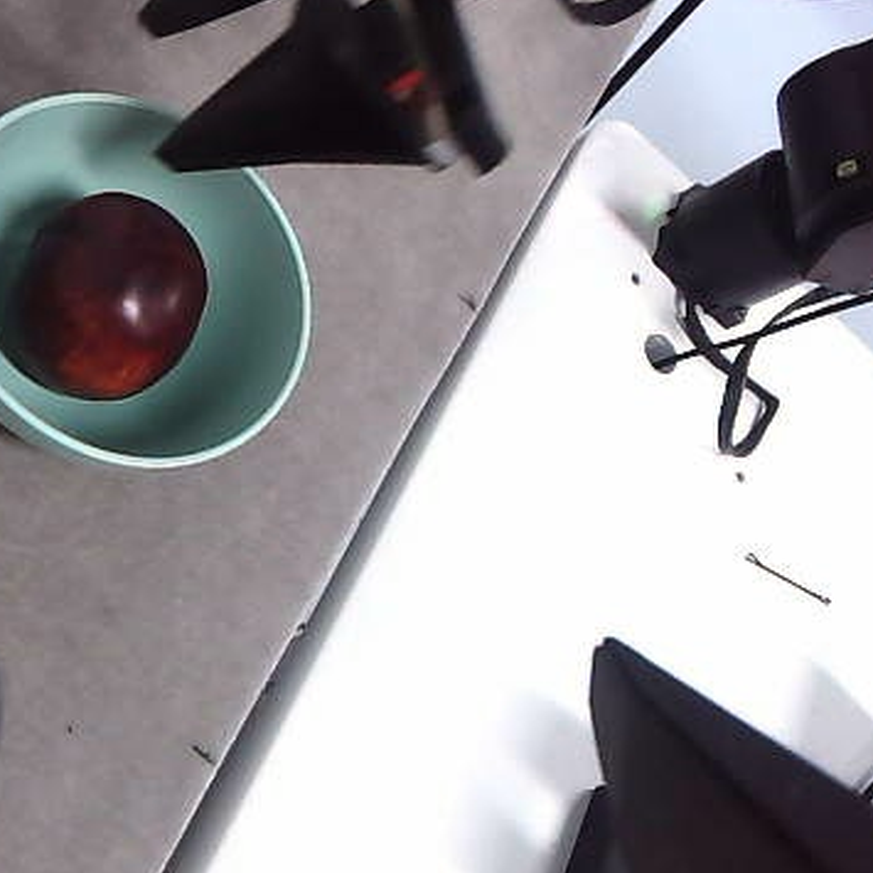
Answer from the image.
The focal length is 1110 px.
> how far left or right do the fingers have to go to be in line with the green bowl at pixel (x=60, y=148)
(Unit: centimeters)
left by 7.8 cm
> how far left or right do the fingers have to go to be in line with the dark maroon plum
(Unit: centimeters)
left by 5.6 cm
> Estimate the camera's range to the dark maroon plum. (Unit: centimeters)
around 33.4 cm
